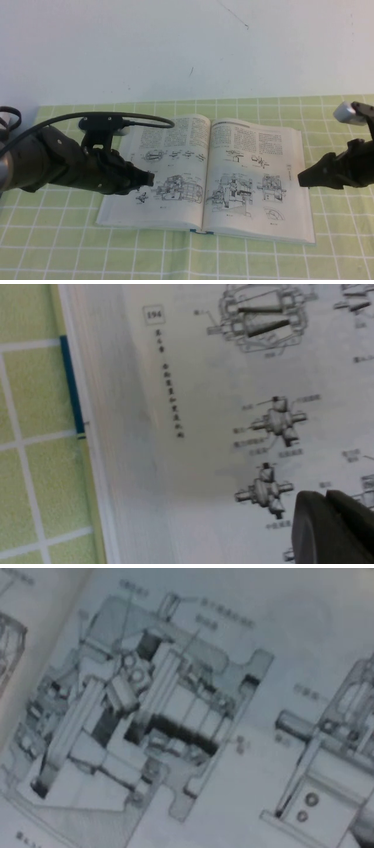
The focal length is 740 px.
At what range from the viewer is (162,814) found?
0.721 feet

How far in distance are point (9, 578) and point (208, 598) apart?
0.08 metres

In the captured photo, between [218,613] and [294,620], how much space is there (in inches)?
0.92

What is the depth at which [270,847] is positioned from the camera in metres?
0.21

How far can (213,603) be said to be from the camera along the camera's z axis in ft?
0.74

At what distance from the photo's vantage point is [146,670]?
0.23m

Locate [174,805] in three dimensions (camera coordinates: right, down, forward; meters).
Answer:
(-0.004, 0.029, 0.219)

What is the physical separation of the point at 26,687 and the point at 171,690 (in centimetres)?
6.5

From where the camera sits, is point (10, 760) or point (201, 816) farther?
point (10, 760)

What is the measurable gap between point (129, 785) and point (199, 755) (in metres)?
0.02

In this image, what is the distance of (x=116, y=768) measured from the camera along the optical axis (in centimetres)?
22.8

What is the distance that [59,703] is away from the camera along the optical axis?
243mm

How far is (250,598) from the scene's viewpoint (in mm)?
221

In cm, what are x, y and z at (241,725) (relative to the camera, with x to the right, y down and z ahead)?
(1.6, 0.5, 21.5)

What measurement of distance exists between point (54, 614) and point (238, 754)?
0.09 m

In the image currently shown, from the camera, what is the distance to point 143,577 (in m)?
0.24

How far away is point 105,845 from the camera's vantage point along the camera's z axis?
22.5 cm

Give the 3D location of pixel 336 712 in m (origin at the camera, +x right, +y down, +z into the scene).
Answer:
(0.041, 0.001, 0.206)

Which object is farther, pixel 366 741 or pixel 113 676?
pixel 113 676

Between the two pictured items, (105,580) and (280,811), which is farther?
(105,580)

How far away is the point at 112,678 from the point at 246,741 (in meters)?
0.05

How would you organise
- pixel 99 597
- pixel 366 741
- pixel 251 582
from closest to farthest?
pixel 366 741
pixel 251 582
pixel 99 597

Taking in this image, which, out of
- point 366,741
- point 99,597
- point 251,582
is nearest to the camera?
point 366,741
